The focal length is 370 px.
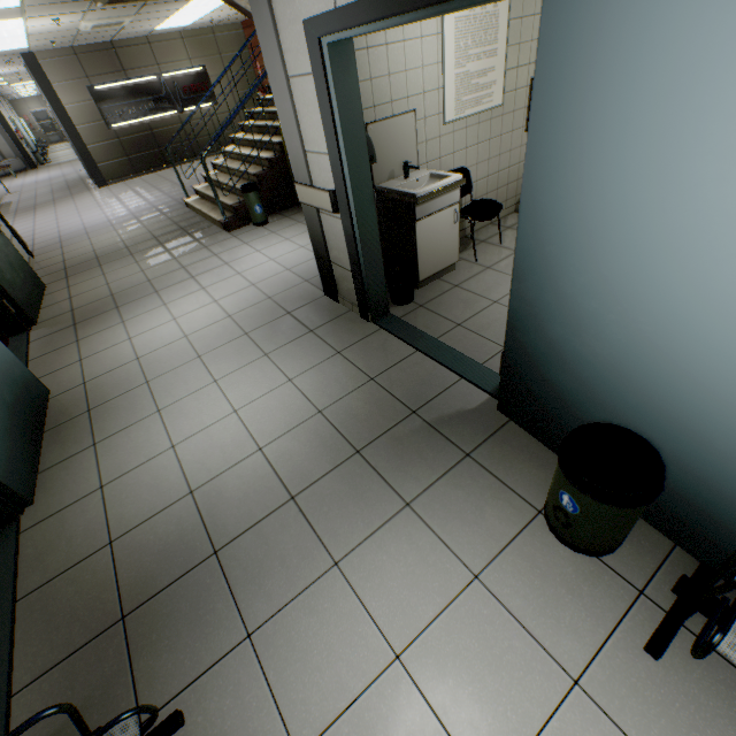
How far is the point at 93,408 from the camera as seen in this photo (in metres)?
3.23

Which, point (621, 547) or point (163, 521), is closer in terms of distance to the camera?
point (621, 547)

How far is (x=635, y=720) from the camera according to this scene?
1354mm

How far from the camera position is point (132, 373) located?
11.7 ft

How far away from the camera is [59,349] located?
414cm

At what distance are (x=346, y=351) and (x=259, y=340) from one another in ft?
3.14

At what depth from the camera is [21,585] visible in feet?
6.90

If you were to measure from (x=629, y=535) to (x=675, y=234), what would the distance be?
1.44m

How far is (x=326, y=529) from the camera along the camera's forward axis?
2.08m

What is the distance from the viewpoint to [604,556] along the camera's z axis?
1.77m

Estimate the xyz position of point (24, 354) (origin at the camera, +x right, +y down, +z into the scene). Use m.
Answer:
(-3.83, -0.15, 4.11)

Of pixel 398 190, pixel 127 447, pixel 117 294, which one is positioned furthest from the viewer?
pixel 117 294

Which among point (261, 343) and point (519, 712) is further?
point (261, 343)

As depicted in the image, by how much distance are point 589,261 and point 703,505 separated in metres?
1.12

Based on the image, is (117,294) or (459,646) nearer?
(459,646)

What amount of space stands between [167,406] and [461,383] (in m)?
2.43

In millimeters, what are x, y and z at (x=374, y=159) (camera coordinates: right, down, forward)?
(51, -1693, 2984)

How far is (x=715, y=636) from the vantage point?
1149 millimetres

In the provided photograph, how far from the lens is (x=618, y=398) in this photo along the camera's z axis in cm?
165

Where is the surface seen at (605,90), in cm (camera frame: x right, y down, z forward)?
(76, -89, 118)

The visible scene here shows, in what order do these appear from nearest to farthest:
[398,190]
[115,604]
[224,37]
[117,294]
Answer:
[115,604], [398,190], [117,294], [224,37]

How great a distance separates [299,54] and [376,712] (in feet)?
12.2

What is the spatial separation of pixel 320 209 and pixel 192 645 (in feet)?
10.5
